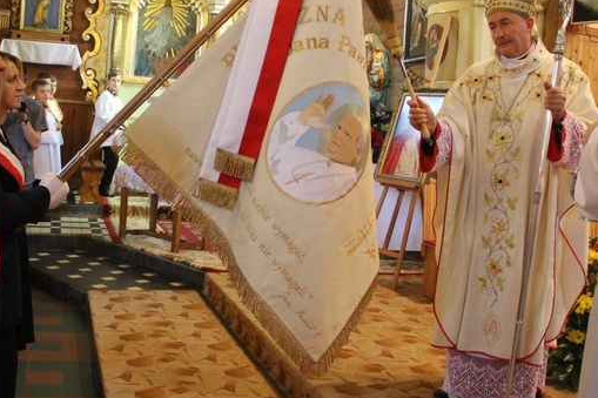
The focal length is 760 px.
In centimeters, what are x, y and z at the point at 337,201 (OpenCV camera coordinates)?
(14, 1, 268)

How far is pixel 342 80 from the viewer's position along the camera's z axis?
2655 millimetres

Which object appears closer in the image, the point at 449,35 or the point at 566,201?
the point at 566,201

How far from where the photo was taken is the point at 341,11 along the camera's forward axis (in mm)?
2668

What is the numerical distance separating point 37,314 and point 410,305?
8.68 feet

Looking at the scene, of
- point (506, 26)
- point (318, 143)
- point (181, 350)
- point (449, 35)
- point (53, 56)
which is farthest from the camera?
point (53, 56)

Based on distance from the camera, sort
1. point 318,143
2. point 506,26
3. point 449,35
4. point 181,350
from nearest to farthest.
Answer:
point 318,143 → point 506,26 → point 181,350 → point 449,35

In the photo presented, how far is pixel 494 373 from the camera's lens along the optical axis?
316cm

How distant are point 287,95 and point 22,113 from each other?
2.74 meters

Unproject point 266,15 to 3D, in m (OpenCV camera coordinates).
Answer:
(-0.12, -0.65, 2.69)

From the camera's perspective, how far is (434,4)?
278 inches

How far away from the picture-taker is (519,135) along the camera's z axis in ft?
10.3

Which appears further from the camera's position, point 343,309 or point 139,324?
point 139,324

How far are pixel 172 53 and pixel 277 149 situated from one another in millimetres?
10155

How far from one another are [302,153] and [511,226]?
40.7 inches

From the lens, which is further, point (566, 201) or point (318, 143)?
point (566, 201)

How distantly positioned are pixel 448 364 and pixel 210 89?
153 centimetres

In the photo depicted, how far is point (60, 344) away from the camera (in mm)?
4779

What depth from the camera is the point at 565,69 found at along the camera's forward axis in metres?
3.17

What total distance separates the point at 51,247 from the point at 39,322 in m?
2.31

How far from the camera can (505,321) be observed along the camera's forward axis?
310 centimetres

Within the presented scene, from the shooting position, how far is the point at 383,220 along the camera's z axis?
666 centimetres

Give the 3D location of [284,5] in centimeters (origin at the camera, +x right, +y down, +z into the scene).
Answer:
(-5, -68, 268)
